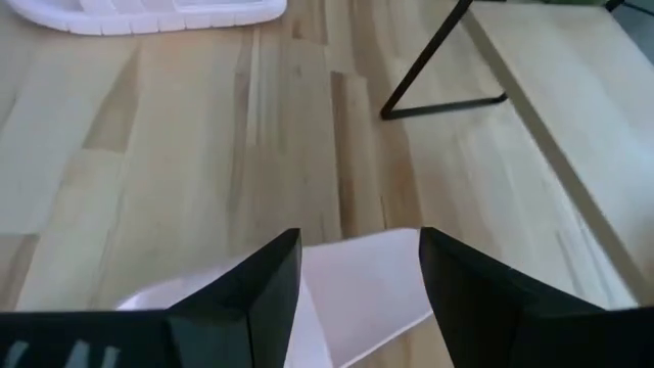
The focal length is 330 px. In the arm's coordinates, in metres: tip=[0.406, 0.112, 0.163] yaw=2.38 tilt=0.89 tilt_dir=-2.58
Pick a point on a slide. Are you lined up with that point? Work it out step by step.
Slide: pixel (358, 291)
Going straight down, the gripper lands at: (283, 310)
Offset right in the picture ≈ 0.052 m
Offset up in the picture ≈ 0.012 m
Picture right, in the arm's axes = (cos(yaw), sin(yaw)) = (cos(2.38), sin(2.38)) = (-0.724, 0.690)
Picture up, in the arm's axes = (-sin(yaw), cos(yaw)) = (-0.690, -0.724)
Move = offset right * picture right + offset up * picture up = 0.052 * (-0.724, 0.690) + 0.012 * (-0.690, -0.724) = (-0.046, 0.027) m
New position = tip + move = (0.406, 0.112) + (-0.046, 0.027) = (0.360, 0.139) m
Distance to move = sqrt((-0.046)^2 + 0.027^2) = 0.053 m
Lined up (within 0.02 m)? 0.053 >= 0.02, so no
